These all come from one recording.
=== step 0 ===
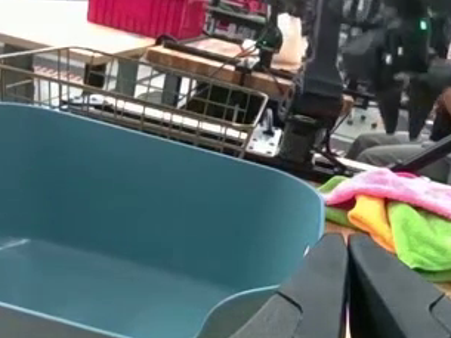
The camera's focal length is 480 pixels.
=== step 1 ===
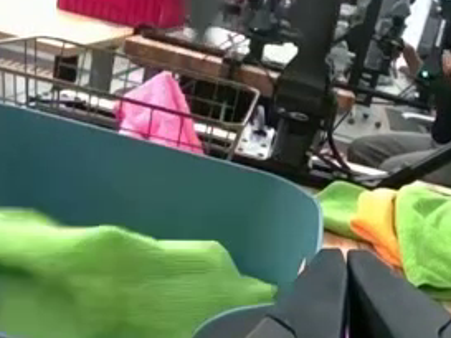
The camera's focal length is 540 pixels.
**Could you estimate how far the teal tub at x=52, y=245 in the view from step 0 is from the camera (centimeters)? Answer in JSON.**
{"value_cm": 44.5}

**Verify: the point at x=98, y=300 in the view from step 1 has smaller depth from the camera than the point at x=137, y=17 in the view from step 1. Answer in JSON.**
{"value": true}

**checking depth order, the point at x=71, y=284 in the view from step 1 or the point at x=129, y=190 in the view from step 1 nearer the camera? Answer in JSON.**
{"value": "point at x=71, y=284 in the view from step 1"}

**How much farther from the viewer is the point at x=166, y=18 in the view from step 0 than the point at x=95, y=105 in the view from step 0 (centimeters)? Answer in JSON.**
{"value_cm": 129.2}

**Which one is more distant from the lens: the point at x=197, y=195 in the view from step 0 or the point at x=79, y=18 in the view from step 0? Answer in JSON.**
{"value": "point at x=79, y=18 in the view from step 0"}

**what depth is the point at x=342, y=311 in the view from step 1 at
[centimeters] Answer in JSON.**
{"value_cm": 7.4}

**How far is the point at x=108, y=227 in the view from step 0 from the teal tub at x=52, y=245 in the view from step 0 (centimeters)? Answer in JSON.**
{"value_cm": 5.2}

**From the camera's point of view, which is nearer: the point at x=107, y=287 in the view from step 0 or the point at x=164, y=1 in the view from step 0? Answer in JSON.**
{"value": "point at x=107, y=287 in the view from step 0"}

